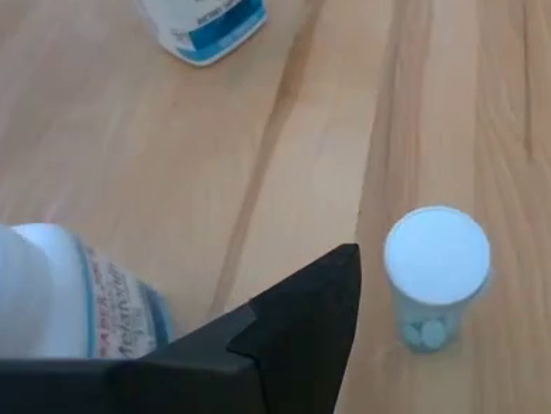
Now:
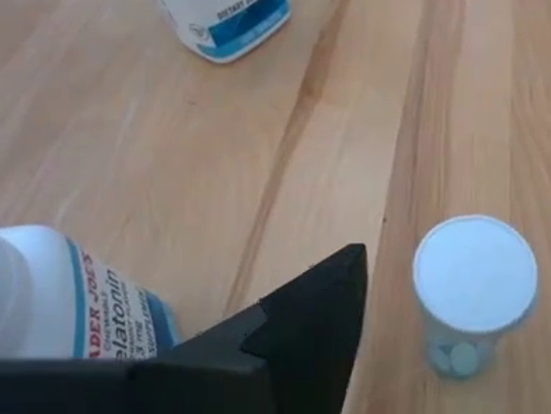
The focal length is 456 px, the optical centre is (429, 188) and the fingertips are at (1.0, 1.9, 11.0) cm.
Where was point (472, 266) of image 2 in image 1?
[435, 250]
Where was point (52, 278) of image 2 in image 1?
[66, 272]
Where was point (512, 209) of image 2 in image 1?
[475, 200]
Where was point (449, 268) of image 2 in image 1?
[417, 253]
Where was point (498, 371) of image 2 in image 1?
[463, 343]
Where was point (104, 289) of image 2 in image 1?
[108, 280]
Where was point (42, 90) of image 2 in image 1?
[27, 91]
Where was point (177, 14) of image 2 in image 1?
[158, 20]
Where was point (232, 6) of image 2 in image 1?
[210, 12]
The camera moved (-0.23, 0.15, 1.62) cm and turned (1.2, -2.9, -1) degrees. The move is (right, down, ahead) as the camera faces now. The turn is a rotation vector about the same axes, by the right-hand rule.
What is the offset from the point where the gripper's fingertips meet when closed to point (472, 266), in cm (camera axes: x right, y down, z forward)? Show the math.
In image 1: (435, 250)
Lens distortion: small
With the camera's turn undone = (435, 250) rotated by (-1.2, 2.9, 1) degrees = (457, 260)
Disparity in x = 457 - 472 = -15 px
Pixels from centre = 457 - 429 = 28 px
Depth = (focal length * move right - pixels from centre * move ahead) / disparity = (456 * (-0.23) - 28 * 1.62) / (-15) = (-104.88 - 45.36) / (-15) = -150.24 / (-15) = 10.0 cm
Right of the camera = (x - centre x) * depth / focal length = (472 - 429) * 10.0 / 456 = 0.9 cm
Down from the camera = (y - centre y) * depth / focal length = (266 - 188) * 10.0 / 456 = 1.7 cm
Offset = (right, down, depth) - fingertips = (0.9, 1.7, 10.0) - (1.0, 1.9, 11.0) = (-0.1, -0.2, -1.0) cm
Between the fingers? yes
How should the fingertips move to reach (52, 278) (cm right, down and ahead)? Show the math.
In image 1: (66, 272)
Lens distortion: small
With the camera's turn undone = (66, 272) rotated by (-1.2, 2.9, 1) degrees = (100, 273)
Disparity in x = 100 - 52 = 48 px
Pixels from centre = 100 - 429 = -329 px
Depth = (focal length * move right - pixels from centre * move ahead) / disparity = (456 * (-0.23) - (-329) * 1.62) / 48 = (-104.88 - (-532.98)) / 48 = 428.1 / 48 = 8.9 cm
Right of the camera = (x - centre x) * depth / focal length = (52 - 429) * 8.9 / 456 = -7.4 cm
Down from the camera = (y - centre y) * depth / focal length = (278 - 188) * 8.9 / 456 = 1.8 cm
Offset = (right, down, depth) - fingertips = (-7.4, 1.8, 8.9) - (1.0, 1.9, 11.0) = (-8.4, -0.1, -2.1) cm
Between the fingers? no
